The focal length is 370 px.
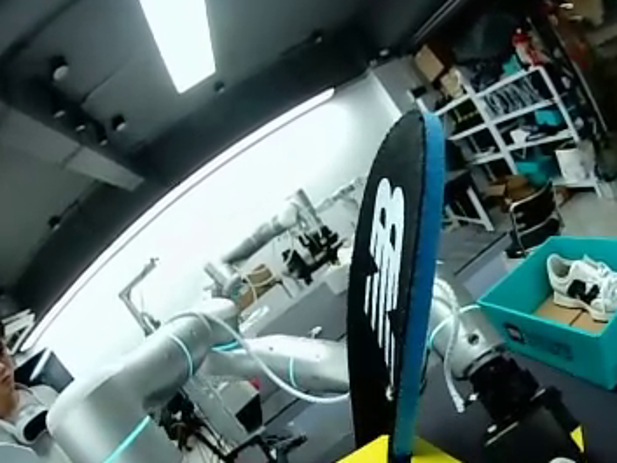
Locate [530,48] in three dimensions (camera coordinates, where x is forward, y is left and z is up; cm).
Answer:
(259.3, -181.7, 178.6)

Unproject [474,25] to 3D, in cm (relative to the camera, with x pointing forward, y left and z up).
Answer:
(286.6, -139.0, 205.9)

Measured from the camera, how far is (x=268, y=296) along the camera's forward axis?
4.57 meters

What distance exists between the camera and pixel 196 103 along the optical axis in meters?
4.66

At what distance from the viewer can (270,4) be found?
3.40 m

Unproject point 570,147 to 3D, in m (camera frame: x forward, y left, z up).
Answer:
(2.919, -2.494, 0.974)

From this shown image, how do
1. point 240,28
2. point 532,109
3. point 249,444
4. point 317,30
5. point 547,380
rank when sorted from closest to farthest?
1. point 547,380
2. point 249,444
3. point 532,109
4. point 240,28
5. point 317,30

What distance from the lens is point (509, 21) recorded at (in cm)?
255.7

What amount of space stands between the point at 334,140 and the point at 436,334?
4594 millimetres

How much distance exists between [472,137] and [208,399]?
14.290ft

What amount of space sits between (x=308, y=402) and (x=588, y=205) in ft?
10.28

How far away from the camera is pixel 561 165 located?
9.968 ft

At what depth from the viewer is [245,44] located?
3989mm

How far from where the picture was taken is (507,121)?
3576 millimetres

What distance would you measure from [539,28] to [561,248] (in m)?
2.89

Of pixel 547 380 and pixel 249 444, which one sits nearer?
pixel 547 380

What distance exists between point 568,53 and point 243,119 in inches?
152.61

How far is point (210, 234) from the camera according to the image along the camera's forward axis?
4673 mm

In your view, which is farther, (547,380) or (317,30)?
(317,30)

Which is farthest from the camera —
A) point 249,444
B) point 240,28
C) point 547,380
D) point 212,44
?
point 240,28

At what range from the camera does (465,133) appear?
171.59 inches

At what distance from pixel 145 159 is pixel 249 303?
2431 mm

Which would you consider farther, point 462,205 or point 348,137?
point 348,137
